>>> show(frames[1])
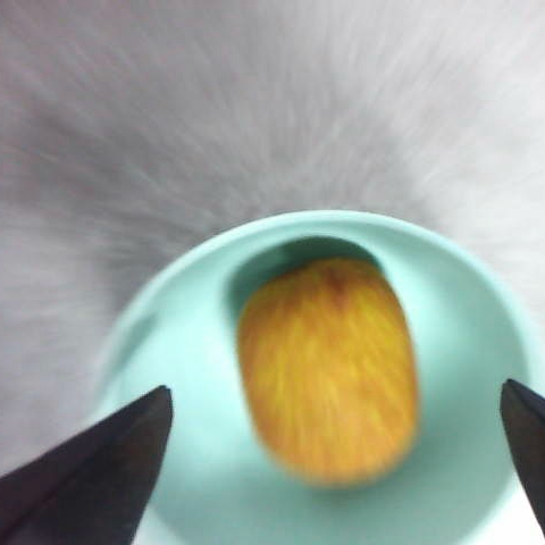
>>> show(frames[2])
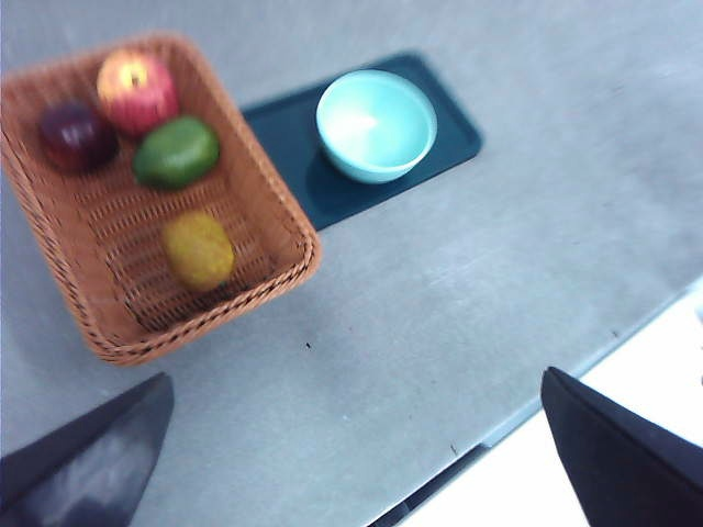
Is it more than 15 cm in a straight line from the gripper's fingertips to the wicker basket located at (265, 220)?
yep

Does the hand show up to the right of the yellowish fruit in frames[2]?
yep

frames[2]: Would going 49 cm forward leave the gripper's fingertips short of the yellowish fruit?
nope

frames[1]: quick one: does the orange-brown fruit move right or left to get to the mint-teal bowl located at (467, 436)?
right

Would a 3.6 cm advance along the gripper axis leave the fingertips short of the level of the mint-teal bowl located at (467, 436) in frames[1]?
yep

